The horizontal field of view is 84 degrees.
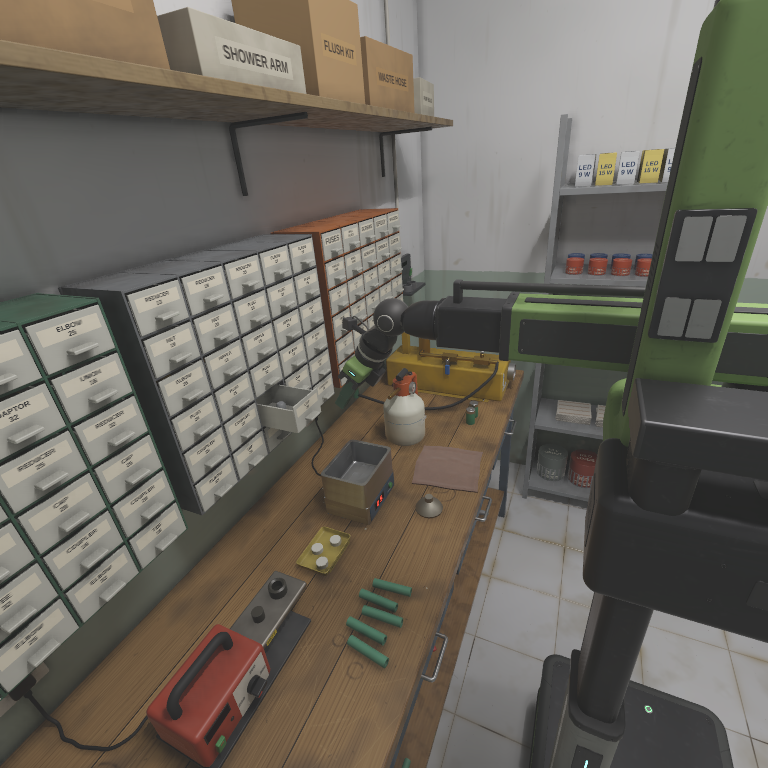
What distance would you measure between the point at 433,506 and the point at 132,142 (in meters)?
1.073

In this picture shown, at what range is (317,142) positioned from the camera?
52.26 inches

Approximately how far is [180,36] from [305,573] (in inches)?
42.40

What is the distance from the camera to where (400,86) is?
1285 millimetres

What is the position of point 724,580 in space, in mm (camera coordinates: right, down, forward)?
(382, 221, 476)

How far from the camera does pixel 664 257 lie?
0.468m

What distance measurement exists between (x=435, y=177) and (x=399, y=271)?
32.98 inches

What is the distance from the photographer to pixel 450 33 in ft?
6.017

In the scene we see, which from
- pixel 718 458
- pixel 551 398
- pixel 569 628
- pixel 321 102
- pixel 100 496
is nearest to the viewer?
pixel 718 458

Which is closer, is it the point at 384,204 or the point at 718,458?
the point at 718,458

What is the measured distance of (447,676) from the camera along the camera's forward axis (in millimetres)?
1435

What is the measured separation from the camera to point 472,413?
5.055 ft

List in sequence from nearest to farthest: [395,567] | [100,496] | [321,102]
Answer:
[100,496], [321,102], [395,567]

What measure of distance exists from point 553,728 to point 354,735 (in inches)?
31.86

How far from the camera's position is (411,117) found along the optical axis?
1322 mm

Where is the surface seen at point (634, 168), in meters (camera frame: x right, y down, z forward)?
(0.945, -0.813, 1.600)

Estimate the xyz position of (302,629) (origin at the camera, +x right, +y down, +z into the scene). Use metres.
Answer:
(-0.174, 0.524, 0.905)

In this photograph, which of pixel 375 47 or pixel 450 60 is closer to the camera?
pixel 375 47

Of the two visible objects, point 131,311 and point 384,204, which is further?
point 384,204

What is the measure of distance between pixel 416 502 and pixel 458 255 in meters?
1.474

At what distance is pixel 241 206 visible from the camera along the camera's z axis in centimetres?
107.6

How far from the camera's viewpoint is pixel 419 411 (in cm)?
143.5

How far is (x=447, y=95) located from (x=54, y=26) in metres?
1.847
